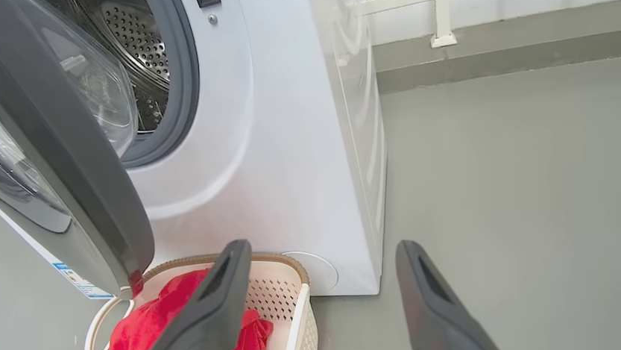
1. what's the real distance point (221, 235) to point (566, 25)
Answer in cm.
120.9 centimeters
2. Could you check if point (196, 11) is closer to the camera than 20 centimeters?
no
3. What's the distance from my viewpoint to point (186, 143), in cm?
48.1 centimeters
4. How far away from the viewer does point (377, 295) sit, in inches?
23.8 inches
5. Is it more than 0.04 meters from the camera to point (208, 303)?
yes
